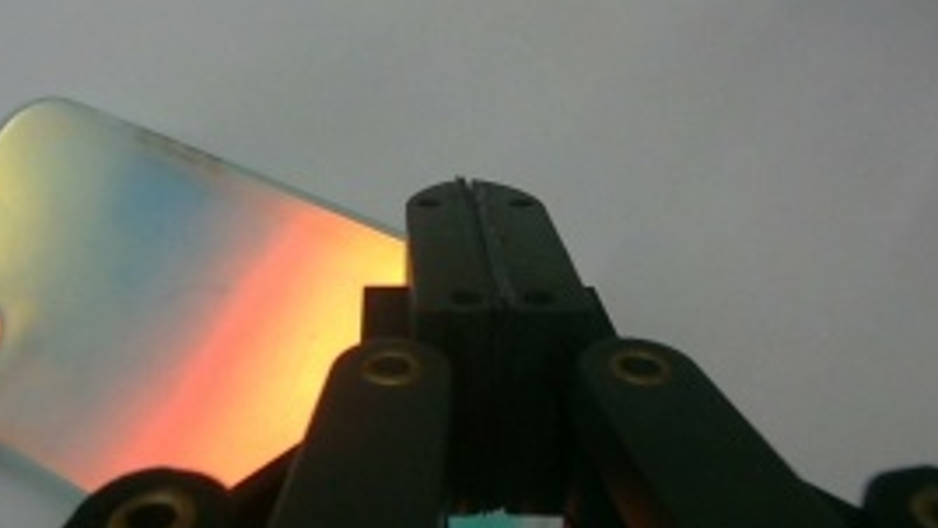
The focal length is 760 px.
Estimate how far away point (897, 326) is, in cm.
15.9
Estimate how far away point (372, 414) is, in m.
0.065
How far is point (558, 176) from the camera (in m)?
0.182
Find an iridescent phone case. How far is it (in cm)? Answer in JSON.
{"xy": [103, 312], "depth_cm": 16.8}
